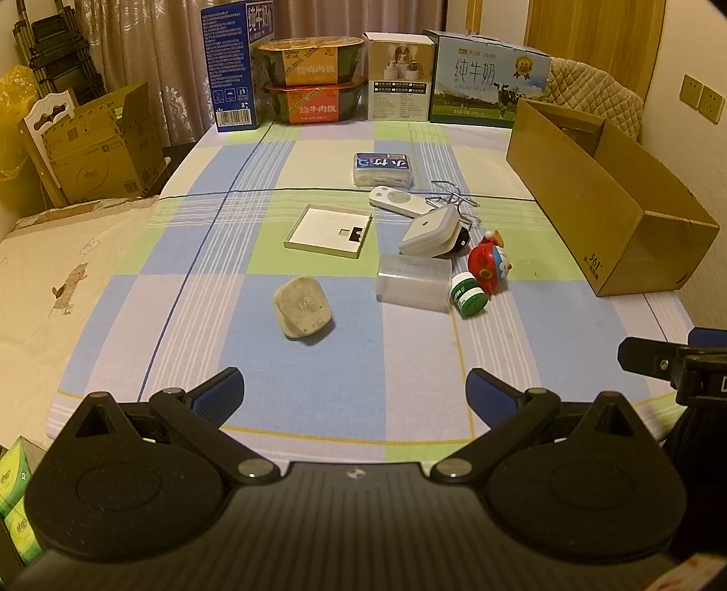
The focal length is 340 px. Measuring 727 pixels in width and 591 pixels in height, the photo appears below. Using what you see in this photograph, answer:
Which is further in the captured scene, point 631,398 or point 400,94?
point 400,94

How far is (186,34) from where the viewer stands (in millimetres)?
1141

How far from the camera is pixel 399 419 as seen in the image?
0.251m

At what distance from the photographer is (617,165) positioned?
459mm

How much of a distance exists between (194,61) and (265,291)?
1605 mm

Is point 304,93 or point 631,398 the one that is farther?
point 304,93

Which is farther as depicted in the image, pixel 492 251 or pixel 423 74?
pixel 423 74

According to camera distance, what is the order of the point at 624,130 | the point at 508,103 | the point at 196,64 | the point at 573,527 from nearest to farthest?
the point at 573,527, the point at 508,103, the point at 624,130, the point at 196,64

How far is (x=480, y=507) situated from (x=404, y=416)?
0.707 feet

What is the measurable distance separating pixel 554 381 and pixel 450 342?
0.361ft

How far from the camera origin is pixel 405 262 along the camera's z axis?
0.331 m

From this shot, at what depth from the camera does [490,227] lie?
16.51 inches

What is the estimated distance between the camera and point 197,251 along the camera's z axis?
382 millimetres

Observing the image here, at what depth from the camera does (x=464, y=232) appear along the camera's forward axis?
0.367 metres

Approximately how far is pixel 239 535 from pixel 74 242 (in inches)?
47.25

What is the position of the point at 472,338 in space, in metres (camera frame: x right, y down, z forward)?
(0.110, 0.048, 0.302)

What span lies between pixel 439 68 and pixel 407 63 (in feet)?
0.210

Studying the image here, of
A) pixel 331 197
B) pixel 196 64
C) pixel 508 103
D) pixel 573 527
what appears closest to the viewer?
pixel 573 527

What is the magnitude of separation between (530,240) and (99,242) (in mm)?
1094

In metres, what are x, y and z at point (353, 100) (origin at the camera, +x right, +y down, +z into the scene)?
(-0.004, -0.379, 0.612)

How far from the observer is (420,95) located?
606 mm

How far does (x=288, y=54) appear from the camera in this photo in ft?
1.622

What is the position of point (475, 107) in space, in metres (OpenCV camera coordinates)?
(0.258, -0.386, 0.620)
